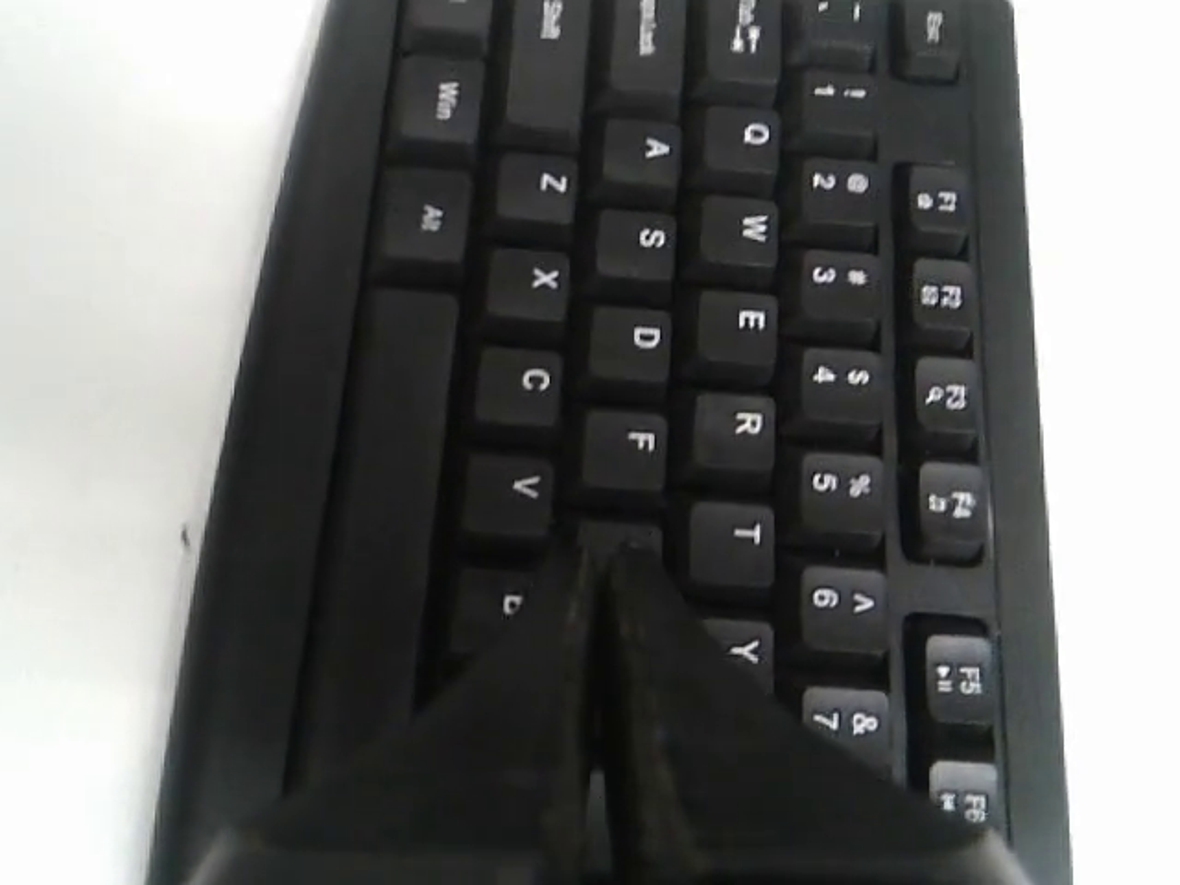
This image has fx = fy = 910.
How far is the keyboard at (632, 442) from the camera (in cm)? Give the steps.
True size ≈ 14.6 cm
Edges: (225, 442), (1038, 442)
Size in pixels = 1038 - 225 = 813 px
Depth = focal length · true size / size in pixels = 910 · 14.6 / 813 = 16.3 cm
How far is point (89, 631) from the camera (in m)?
0.161
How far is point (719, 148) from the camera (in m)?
0.174
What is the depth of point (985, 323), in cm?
17.1
